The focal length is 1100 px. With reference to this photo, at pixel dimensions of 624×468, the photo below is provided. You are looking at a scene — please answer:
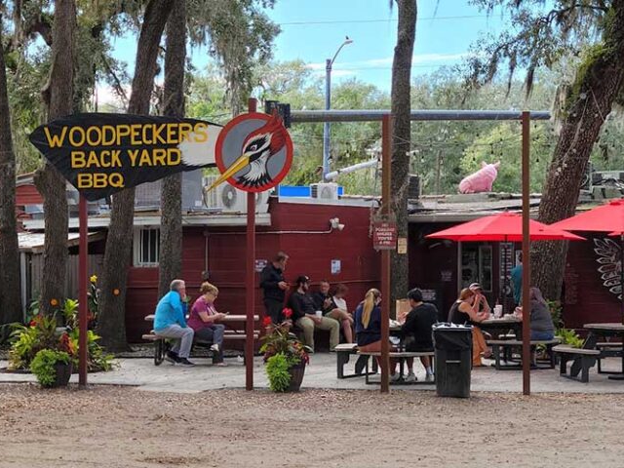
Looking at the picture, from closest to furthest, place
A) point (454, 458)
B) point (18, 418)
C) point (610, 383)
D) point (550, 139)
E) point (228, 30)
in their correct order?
point (454, 458) < point (18, 418) < point (610, 383) < point (228, 30) < point (550, 139)

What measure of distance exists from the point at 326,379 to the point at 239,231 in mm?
5387

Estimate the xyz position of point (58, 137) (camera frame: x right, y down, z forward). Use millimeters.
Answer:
(-3254, -1235, 14168)

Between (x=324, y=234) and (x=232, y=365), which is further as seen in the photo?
(x=324, y=234)

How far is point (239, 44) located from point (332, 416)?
10793mm

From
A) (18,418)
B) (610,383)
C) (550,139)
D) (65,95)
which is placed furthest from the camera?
(550,139)

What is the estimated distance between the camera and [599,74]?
17.2 m

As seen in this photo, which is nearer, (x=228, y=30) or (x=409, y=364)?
(x=409, y=364)

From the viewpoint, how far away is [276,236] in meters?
18.9

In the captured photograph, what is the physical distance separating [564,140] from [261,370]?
19.8 feet

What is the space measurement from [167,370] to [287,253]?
155 inches

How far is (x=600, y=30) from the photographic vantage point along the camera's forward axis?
1798 cm

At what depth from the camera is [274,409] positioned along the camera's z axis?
11.9 m

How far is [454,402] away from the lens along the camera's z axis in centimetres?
1229

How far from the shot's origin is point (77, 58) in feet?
73.0

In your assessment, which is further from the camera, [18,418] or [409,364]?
[409,364]

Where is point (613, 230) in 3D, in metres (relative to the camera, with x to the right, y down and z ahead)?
(4.44, -0.05, 16.25)

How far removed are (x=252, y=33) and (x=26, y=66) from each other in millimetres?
6046

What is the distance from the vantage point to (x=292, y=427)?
10.6 m

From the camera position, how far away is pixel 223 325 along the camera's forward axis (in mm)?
18054

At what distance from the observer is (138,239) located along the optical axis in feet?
68.4

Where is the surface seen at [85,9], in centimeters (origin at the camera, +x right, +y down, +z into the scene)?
(-455, -451, 2210)

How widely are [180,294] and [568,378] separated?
18.3 ft
